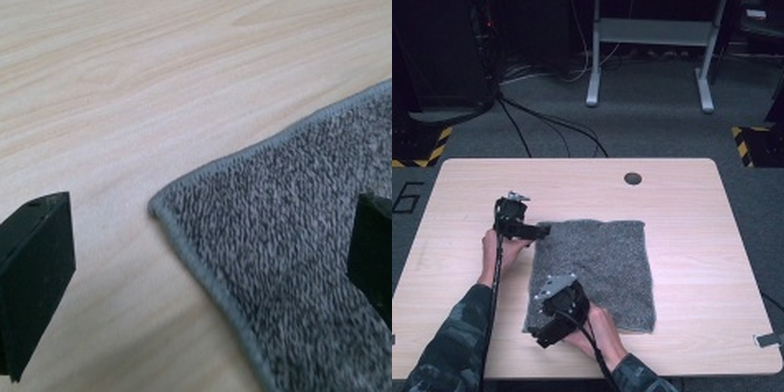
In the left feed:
[INFO] direct distance point column 62, row 141–the towel seen at column 342, row 202 (cm): 11.5
[INFO] lens-to-towel seen at column 342, row 202 distance (cm): 14.9
[INFO] range to point column 62, row 141 (cm): 13.9
[INFO] point column 175, row 154 distance to camera (cm): 14.5
[INFO] point column 184, row 22 depth (cm): 17.9
[INFO] point column 129, row 134 depth (cm): 14.5
